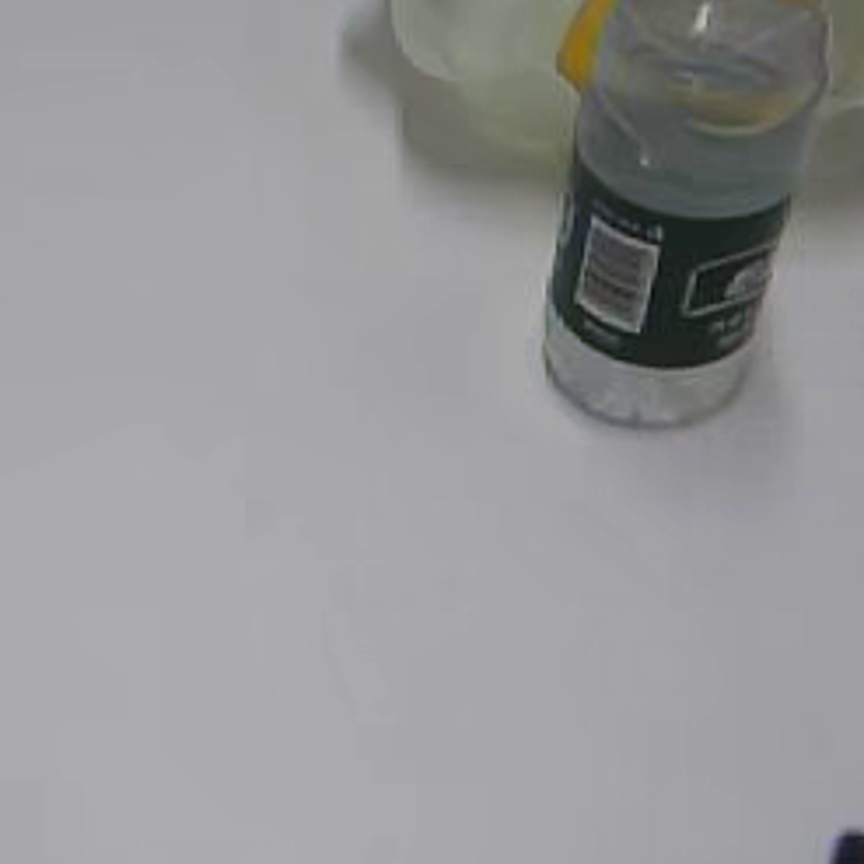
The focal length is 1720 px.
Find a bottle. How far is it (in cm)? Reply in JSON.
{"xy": [711, 68], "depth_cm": 40.2}
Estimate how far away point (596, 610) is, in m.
0.438
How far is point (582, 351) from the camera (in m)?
0.470
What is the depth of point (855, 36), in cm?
58.3
